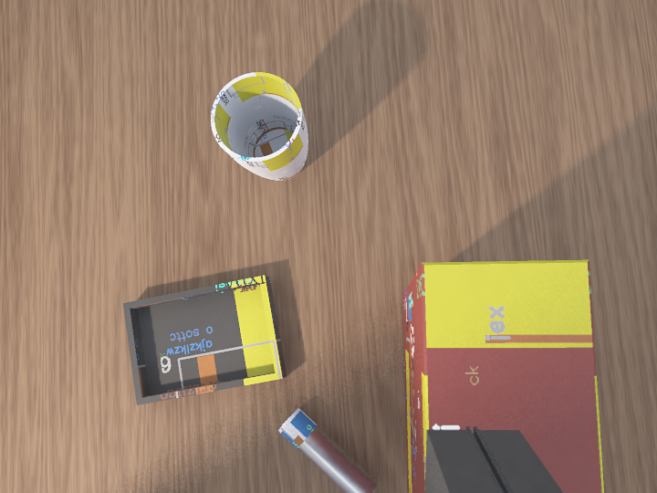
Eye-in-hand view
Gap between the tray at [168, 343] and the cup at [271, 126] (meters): 0.06 m
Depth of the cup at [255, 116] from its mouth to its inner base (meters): 0.07 m
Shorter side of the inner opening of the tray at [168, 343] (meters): 0.06 m
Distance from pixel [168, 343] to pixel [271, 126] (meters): 0.16 m
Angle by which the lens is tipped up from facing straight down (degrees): 9 degrees
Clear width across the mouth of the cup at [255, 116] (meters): 0.05 m
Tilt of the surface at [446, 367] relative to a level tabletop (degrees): 0 degrees
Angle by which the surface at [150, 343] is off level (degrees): 0 degrees
